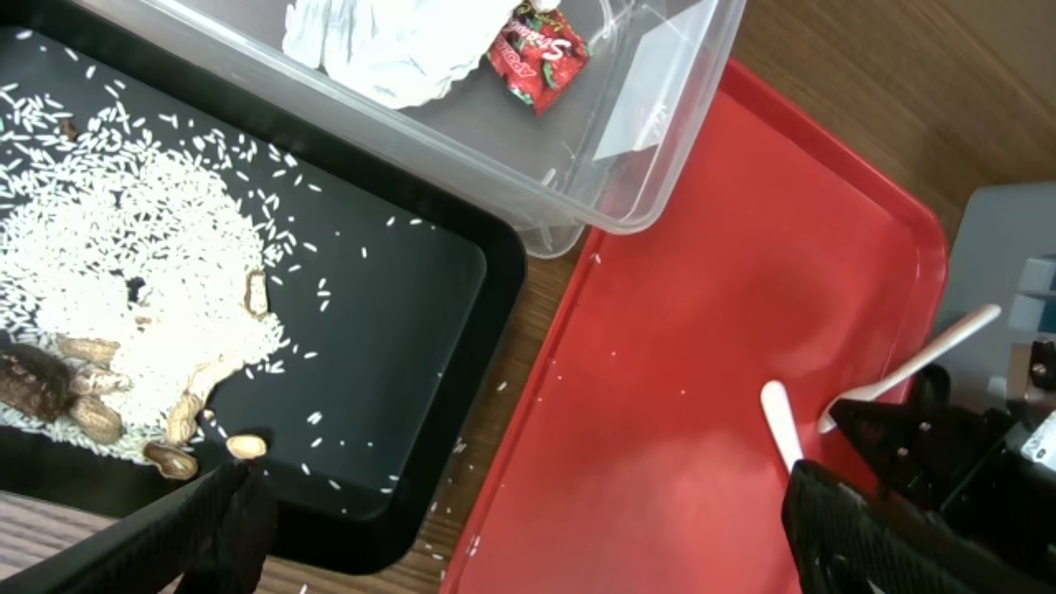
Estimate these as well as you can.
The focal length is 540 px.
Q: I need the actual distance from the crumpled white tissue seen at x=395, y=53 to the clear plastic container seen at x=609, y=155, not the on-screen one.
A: I'd say 4.7 inches.
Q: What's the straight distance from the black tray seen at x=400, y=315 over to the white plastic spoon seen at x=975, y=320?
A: Roughly 16.4 inches in a straight line.
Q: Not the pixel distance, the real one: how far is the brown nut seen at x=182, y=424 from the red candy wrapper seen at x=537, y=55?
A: Best guess: 10.4 inches.
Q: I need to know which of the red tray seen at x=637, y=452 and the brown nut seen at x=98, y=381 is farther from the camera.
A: I'd go with the red tray.
